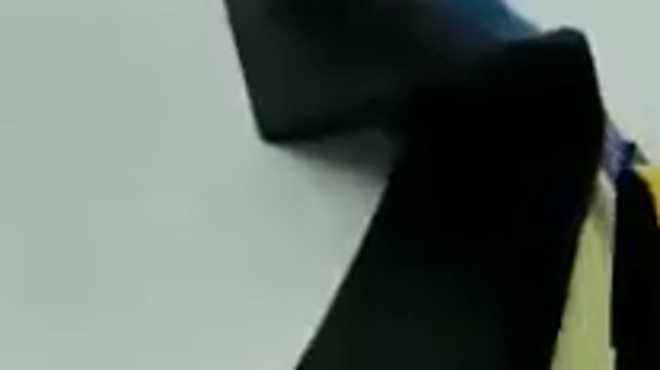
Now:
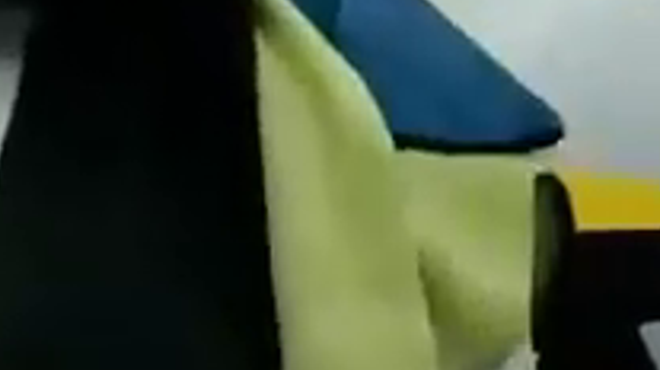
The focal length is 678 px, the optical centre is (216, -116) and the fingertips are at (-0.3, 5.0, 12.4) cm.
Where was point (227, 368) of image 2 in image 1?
out of view
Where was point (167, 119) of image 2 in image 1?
[492, 255]
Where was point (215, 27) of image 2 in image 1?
[559, 203]
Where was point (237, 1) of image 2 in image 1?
[582, 190]
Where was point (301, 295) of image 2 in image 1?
out of view
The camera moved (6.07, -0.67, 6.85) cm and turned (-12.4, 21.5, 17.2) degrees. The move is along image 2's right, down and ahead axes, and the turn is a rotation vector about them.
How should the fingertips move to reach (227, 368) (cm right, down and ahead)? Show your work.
Match in image 1: out of view, so can't triangulate
Depth: about 14.2 cm
Right of the camera: about 0.3 cm
Down from the camera: about 12.5 cm
From the fingertips = (right, down, depth) - fingertips = (0.3, 12.5, 14.2) - (-0.3, 5.0, 12.4) = (0.6, 7.5, 1.8) cm
If I closed now, would that point be between the fingertips? no
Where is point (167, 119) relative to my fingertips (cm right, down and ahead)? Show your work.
Match in image 1: (492, 255)
Lens distortion: too large to triangulate
Depth: about 20.4 cm
Right of the camera: about -1.6 cm
Down from the camera: about 7.4 cm
From the fingertips = (right, down, depth) - fingertips = (-1.6, 7.4, 20.4) - (-0.3, 5.0, 12.4) = (-1.3, 2.4, 8.0) cm
If I closed now, would that point be between the fingertips? no
